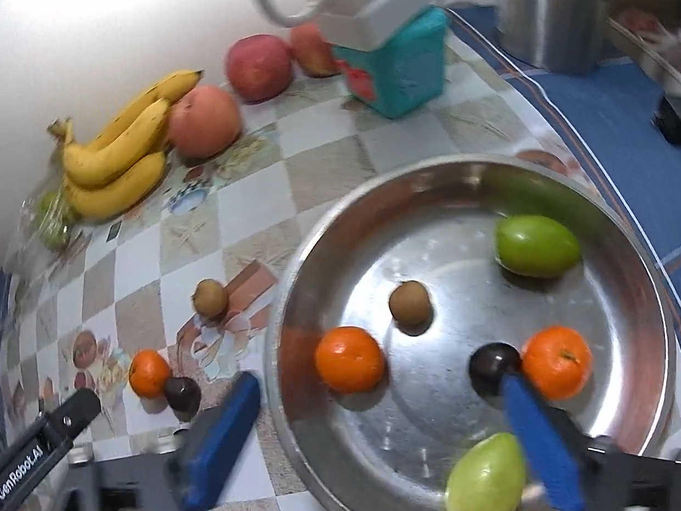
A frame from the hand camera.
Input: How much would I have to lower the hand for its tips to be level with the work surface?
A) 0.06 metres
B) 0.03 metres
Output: A) 0.06 metres
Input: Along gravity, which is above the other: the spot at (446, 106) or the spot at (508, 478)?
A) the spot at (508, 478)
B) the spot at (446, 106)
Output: A) the spot at (508, 478)
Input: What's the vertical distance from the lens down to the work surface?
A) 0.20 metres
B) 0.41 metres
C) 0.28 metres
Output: A) 0.20 metres
